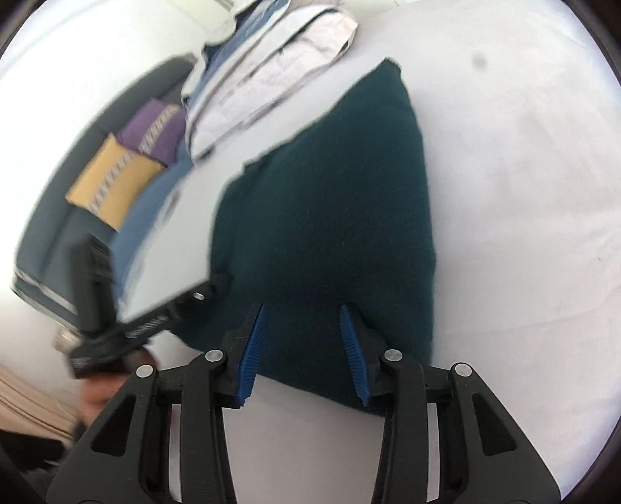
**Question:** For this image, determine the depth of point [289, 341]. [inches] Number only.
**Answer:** 6.4

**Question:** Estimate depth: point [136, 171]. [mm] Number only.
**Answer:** 974

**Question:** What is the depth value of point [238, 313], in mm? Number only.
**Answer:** 208

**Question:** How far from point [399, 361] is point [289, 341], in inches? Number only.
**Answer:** 4.1

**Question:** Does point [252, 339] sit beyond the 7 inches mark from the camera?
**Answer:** No.

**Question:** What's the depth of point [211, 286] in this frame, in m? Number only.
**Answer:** 0.229

